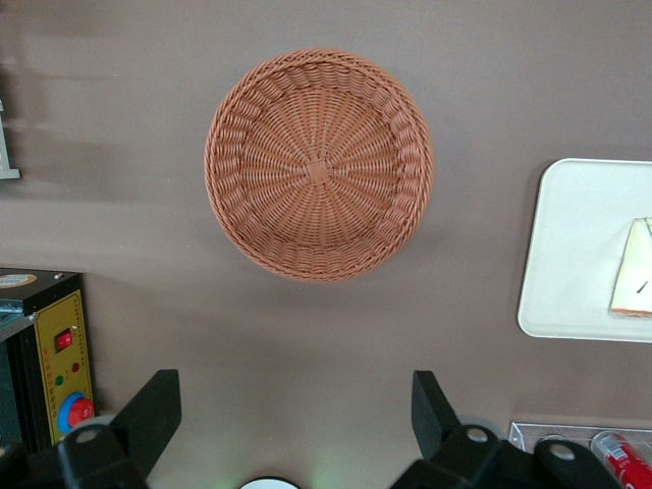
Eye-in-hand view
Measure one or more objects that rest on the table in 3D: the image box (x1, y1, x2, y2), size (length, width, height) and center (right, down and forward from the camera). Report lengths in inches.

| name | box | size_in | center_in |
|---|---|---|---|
| round wicker basket | [205, 49, 434, 282] | [11.1, 11.0, 2.1] | [-0.4, -3.9, 20.9] |

